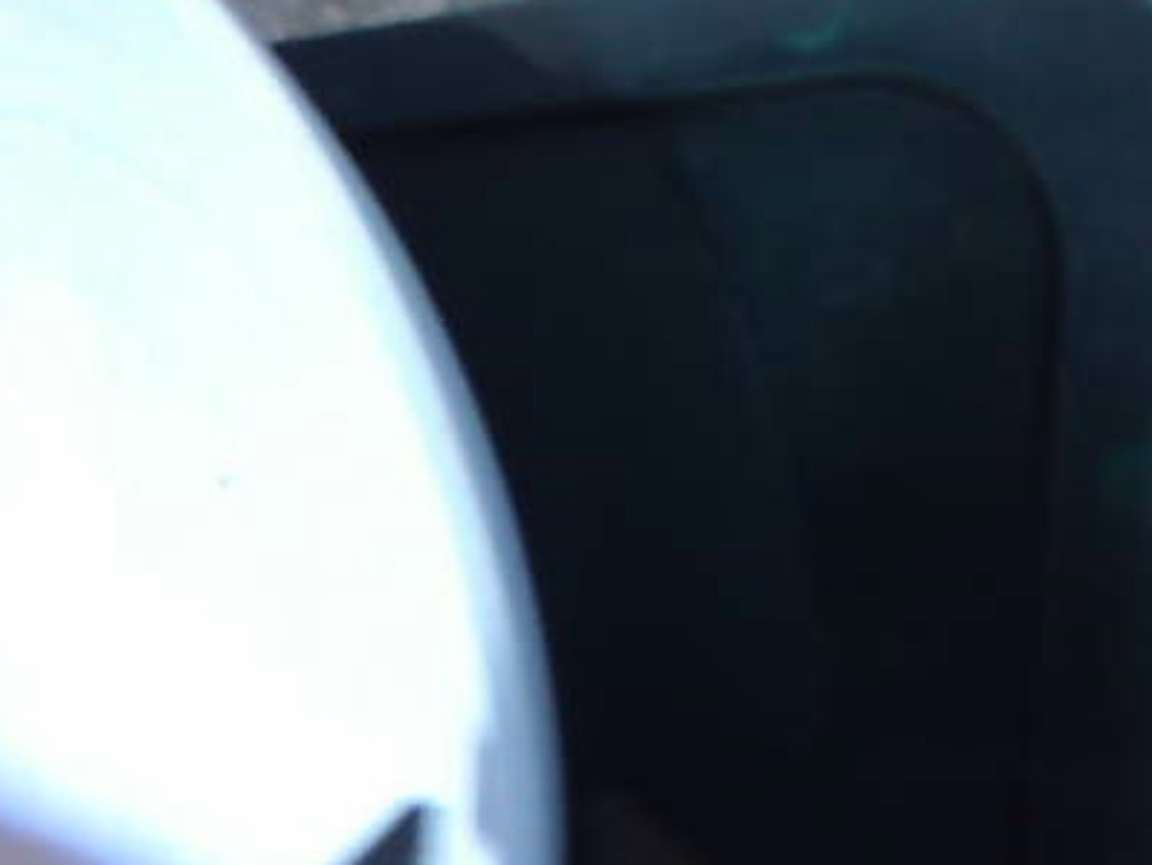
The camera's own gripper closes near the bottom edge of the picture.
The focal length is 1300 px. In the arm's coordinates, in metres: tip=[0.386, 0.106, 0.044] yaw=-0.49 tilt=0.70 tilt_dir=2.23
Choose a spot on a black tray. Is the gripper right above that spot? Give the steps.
Black tray: at (837, 264)
Going straight down, the gripper lands at: (519, 835)
Gap right in the image ≈ 0.026 m
Gap up in the image ≈ 0.053 m
Image right, in the arm's axes = (cos(yaw), sin(yaw)) = (cos(-0.49), sin(-0.49)) = (0.882, -0.471)
Image up, in the arm's axes = (-sin(yaw), cos(yaw)) = (0.471, 0.882)
Move = gap right · image right + gap up · image up = 0.026 · (0.882, -0.471) + 0.053 · (0.471, 0.882) = (0.048, 0.034) m
Target = tip + move = (0.386, 0.106) + (0.048, 0.034) = (0.434, 0.140) m
Length of the move = √(0.048² + 0.034²) = 0.059 m
Lined up (within 0.02 m)? 0.059 ≥ 0.02, so no
